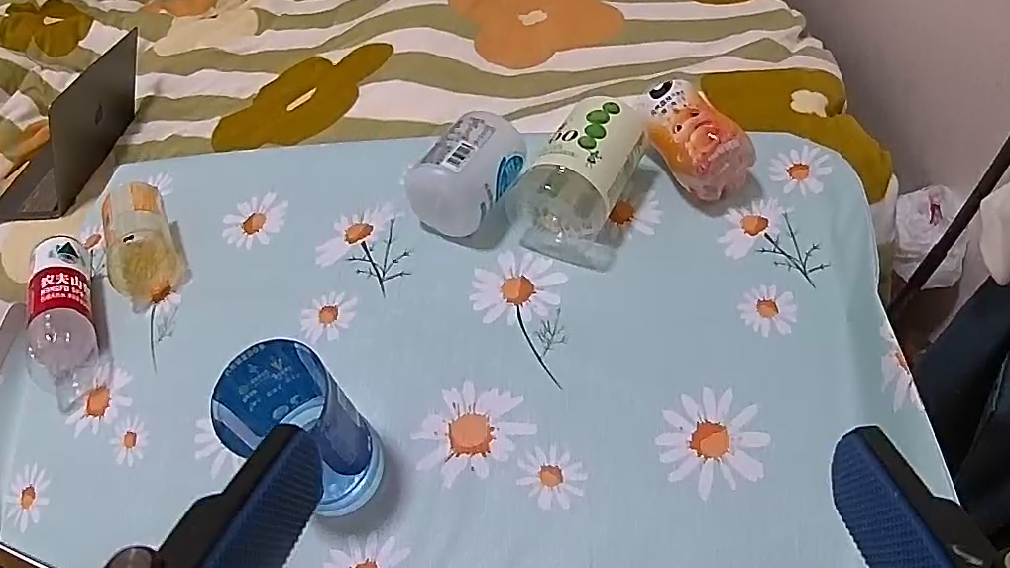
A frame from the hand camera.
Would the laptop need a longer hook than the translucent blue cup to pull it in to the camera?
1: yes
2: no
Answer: 1
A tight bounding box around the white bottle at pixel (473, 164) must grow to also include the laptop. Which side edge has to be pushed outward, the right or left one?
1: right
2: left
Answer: 2
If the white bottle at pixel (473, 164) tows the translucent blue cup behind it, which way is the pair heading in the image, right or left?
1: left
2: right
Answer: 2
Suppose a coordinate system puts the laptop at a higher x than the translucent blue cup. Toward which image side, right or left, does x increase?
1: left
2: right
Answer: 1
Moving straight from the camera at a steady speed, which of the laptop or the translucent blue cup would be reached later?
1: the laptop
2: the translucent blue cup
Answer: 1
